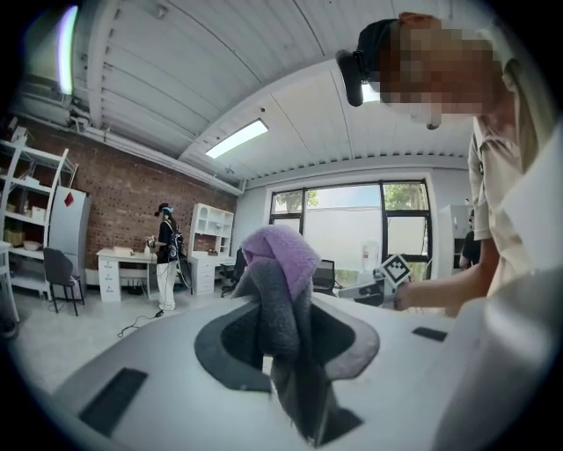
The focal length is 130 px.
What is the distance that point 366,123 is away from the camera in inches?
55.27

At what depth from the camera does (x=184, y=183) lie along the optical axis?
2.558 metres

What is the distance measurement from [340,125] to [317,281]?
2567mm

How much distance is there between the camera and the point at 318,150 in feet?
7.116

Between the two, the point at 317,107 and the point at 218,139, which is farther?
the point at 218,139

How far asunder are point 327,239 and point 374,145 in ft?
6.547

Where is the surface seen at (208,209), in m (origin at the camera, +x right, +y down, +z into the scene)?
(-1.749, -0.398, 2.826)

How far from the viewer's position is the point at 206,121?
1558 millimetres

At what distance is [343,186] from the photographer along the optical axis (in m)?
2.686

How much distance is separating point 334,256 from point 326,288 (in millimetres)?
711

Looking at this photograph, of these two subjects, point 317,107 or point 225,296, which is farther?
point 225,296

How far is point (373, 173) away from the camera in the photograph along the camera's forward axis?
2.129 metres

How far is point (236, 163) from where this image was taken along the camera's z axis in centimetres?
278.8

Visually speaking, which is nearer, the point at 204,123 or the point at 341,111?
the point at 341,111

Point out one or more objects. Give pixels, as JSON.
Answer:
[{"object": "cloth", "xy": [279, 282]}]

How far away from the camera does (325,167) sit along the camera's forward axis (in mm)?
2533

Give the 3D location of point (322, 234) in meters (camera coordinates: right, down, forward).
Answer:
(0.852, 0.184, 2.804)

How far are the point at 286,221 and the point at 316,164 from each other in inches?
59.91
